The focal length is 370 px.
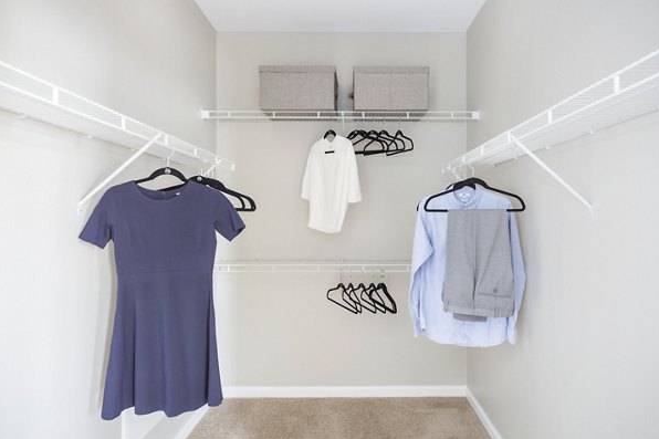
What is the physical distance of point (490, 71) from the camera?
7.39 feet

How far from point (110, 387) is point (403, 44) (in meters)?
2.70

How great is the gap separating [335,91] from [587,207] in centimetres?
171

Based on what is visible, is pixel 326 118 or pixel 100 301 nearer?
pixel 100 301

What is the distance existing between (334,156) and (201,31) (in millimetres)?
1214

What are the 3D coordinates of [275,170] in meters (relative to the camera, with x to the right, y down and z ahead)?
(-0.39, -0.36, 2.75)

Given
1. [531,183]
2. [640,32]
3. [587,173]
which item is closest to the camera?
[640,32]

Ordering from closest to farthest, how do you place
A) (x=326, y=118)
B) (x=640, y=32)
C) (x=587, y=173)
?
(x=640, y=32) < (x=587, y=173) < (x=326, y=118)

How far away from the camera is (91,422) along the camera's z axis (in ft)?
4.62

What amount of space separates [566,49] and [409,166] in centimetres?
135

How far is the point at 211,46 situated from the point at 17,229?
6.63 feet

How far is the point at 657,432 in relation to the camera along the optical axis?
3.43 ft

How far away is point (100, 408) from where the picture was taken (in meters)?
1.46

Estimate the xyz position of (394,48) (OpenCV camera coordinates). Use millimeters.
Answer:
(475, -1256, 2736)

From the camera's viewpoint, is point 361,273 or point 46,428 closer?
point 46,428

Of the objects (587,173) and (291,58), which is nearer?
(587,173)

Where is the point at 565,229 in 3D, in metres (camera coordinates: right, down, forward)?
(0.93, 0.04, 1.47)

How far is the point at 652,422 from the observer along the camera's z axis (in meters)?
1.06

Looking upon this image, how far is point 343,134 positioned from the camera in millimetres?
2720

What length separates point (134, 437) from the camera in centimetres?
168

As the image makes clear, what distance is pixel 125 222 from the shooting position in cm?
142

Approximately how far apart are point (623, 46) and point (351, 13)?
5.77ft

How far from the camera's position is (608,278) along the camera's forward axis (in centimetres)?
123
